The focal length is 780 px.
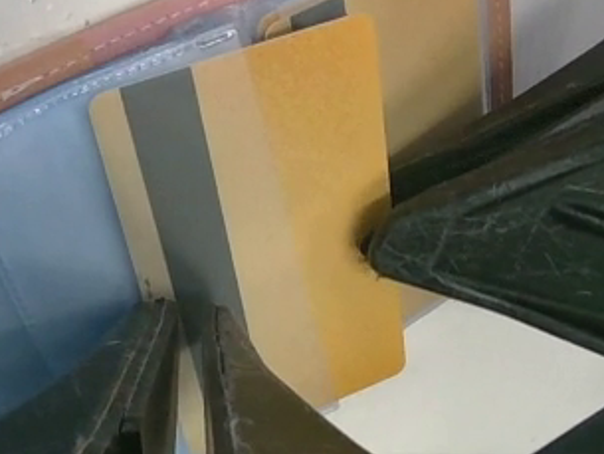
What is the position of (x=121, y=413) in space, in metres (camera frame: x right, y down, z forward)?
(-0.021, 0.022, 0.090)

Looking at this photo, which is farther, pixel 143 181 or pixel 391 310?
pixel 391 310

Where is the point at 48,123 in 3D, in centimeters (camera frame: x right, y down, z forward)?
(-4.1, -1.7, 12.1)

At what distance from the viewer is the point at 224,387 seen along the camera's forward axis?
97mm

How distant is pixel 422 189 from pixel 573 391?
0.157 meters

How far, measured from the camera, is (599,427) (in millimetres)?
315

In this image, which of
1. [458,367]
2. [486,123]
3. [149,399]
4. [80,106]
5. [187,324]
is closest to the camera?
[149,399]

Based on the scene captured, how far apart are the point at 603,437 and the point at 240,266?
8.96 inches

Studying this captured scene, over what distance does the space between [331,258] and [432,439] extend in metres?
0.103

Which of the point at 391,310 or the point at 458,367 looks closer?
the point at 391,310

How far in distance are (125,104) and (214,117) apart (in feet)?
0.055

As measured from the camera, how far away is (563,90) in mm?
170

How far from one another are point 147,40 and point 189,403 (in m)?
0.072

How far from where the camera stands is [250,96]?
0.139 metres

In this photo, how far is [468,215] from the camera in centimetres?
15.4

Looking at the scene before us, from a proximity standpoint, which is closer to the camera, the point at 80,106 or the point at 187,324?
the point at 80,106

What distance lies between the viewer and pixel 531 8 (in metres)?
0.201

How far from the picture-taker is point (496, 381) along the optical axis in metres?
0.253

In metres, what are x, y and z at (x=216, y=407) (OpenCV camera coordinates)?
(-0.010, 0.022, 0.092)

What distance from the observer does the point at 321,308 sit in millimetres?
165

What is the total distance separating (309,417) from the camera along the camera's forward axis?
0.090 metres

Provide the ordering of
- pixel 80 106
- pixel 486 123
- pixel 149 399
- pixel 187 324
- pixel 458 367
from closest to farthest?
1. pixel 149 399
2. pixel 80 106
3. pixel 187 324
4. pixel 486 123
5. pixel 458 367

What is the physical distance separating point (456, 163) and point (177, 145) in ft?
0.208
